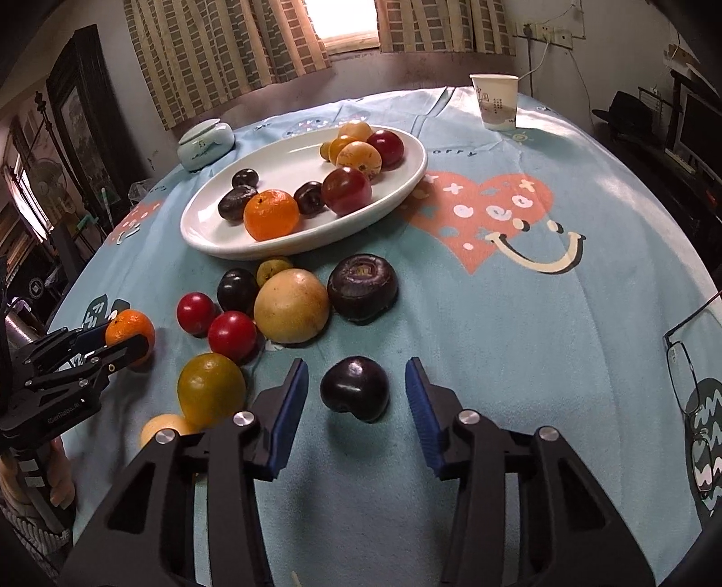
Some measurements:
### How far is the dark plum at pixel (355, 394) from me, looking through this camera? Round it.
About 11 cm from the camera.

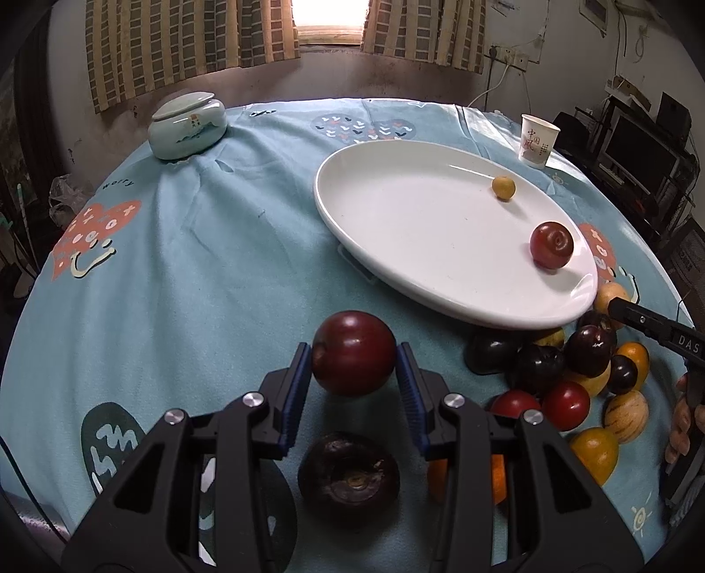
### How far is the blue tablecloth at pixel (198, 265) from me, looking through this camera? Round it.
About 19 cm from the camera.

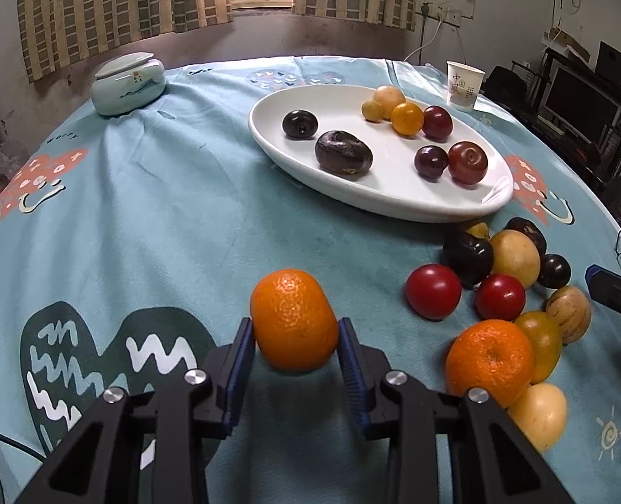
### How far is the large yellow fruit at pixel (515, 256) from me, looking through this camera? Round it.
About 15 cm from the camera.

